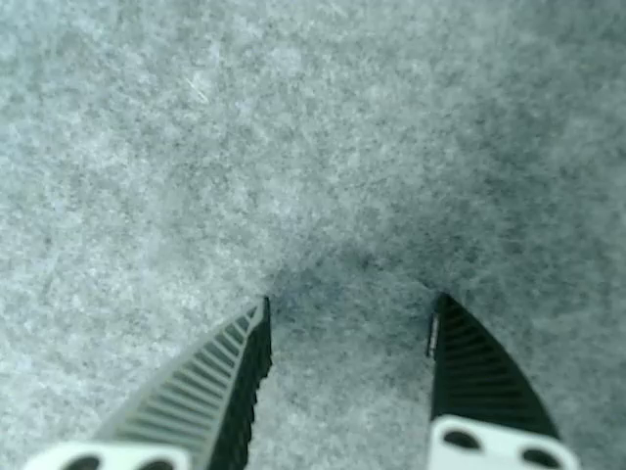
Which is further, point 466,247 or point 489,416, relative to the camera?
point 466,247

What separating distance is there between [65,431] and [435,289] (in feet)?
0.398

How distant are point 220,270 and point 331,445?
64 mm

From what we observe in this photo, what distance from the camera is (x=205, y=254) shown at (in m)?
0.121

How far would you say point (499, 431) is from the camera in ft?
0.245

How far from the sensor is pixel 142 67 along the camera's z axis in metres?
0.109

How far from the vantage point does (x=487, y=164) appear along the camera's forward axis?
0.110 metres

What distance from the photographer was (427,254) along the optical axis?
0.117m

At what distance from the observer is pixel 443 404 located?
8.5 centimetres

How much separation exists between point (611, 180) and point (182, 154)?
107 millimetres

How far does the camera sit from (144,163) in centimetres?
11.6

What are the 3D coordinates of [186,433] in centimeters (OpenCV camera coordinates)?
(-2.0, 3.5, 7.6)

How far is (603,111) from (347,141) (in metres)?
0.060

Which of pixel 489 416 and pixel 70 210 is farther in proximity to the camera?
pixel 70 210

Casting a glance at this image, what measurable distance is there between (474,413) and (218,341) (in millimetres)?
54

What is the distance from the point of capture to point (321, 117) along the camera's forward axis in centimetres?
11.0

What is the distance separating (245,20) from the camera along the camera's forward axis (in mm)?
105

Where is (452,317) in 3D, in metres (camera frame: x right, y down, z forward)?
(0.037, 0.022, 0.109)

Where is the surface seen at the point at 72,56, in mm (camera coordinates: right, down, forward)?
(-56, -42, 110)
